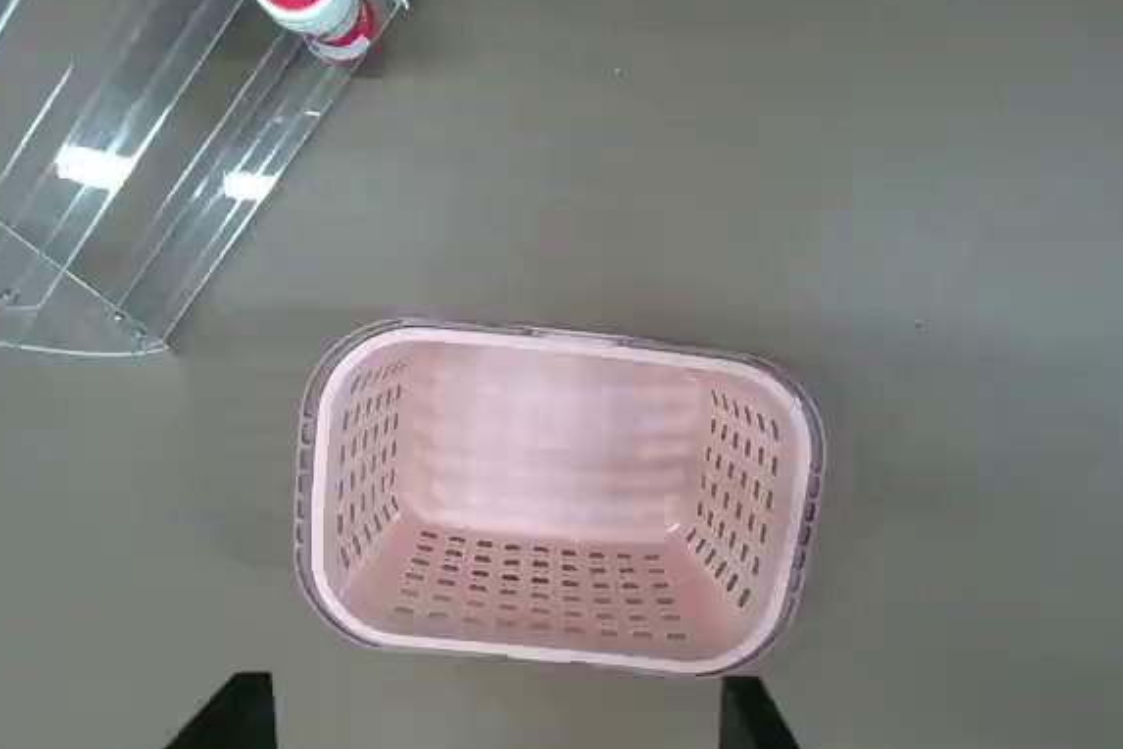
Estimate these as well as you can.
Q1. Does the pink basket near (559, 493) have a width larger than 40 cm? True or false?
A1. False.

